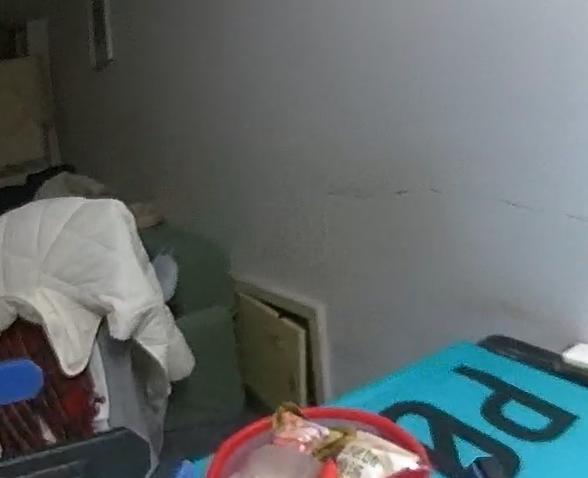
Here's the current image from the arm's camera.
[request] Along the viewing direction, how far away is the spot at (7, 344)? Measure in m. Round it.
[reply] 0.79 meters
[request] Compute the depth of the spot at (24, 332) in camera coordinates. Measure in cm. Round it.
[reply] 79 centimeters
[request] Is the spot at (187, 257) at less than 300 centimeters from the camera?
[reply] yes
